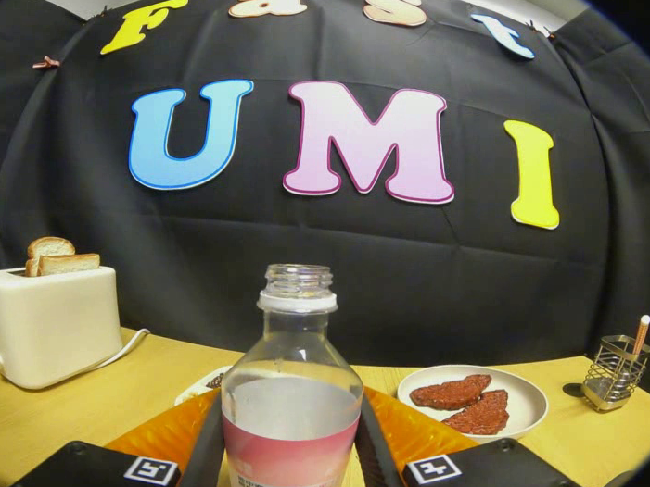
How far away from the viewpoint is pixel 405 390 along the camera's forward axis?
32.2 centimetres

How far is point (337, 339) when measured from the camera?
1.827 ft

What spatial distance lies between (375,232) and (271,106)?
1.202 feet

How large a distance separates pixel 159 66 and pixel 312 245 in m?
0.682

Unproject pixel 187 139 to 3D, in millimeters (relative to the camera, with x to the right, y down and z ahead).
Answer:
(-287, -264, 572)

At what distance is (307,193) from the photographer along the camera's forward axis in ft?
1.848

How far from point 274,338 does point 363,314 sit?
1.542 ft

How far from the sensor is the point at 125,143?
575 millimetres

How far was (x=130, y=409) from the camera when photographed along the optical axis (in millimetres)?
223

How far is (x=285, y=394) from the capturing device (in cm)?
9.4

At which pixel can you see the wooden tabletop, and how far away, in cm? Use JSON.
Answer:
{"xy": [65, 412], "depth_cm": 18.1}

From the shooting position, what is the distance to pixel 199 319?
1.845 ft

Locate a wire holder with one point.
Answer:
(611, 373)

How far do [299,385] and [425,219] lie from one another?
1.699ft

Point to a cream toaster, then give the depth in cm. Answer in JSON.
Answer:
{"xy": [49, 324], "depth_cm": 22.8}

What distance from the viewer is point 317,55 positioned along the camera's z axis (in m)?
0.574

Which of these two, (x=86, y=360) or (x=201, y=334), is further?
(x=201, y=334)

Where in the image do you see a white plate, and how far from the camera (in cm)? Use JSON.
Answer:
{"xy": [525, 398], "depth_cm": 27.7}

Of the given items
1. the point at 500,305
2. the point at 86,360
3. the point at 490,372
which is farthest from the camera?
the point at 500,305

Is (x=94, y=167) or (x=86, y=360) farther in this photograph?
(x=94, y=167)

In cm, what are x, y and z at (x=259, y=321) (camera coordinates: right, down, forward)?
(-12.6, 17.4, 56.0)
